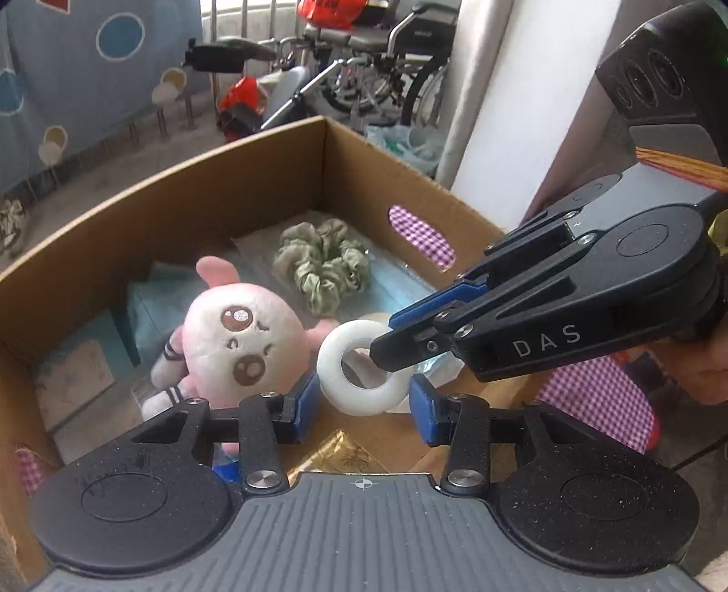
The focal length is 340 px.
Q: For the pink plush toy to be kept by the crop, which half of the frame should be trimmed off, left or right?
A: right
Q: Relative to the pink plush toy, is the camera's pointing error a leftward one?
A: no
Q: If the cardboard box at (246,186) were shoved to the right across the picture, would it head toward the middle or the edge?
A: the middle
